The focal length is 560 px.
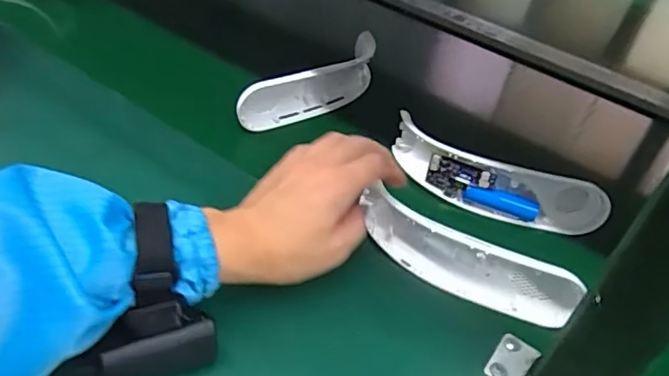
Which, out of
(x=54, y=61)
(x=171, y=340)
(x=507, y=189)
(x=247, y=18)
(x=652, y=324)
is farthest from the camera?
(x=247, y=18)

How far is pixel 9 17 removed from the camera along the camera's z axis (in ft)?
2.419

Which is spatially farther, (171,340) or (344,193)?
(344,193)

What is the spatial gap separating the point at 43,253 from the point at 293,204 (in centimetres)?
14.9

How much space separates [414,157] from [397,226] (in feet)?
0.345

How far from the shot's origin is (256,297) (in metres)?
0.410

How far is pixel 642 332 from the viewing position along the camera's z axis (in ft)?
0.950

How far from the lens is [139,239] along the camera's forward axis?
1.099 feet

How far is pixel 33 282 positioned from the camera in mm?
282

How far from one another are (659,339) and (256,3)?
1421mm

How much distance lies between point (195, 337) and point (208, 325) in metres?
0.010

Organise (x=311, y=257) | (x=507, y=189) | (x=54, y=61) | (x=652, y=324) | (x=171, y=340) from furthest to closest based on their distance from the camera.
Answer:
(x=54, y=61), (x=507, y=189), (x=311, y=257), (x=171, y=340), (x=652, y=324)

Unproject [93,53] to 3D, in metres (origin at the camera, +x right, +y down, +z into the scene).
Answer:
(-0.327, -0.182, 0.766)

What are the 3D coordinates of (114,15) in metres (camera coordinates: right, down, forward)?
(-0.290, -0.227, 0.741)

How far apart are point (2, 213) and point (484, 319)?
32.0 centimetres

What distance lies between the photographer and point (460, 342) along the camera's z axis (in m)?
0.396

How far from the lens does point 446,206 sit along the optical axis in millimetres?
516

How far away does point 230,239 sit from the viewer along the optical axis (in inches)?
14.31

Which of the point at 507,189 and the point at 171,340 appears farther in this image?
the point at 507,189

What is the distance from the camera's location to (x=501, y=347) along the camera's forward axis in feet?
1.291

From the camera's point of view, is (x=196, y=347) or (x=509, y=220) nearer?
(x=196, y=347)

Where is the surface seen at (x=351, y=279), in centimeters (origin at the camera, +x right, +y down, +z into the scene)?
(1.3, 7.0, 43.6)

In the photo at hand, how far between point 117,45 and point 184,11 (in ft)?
3.240
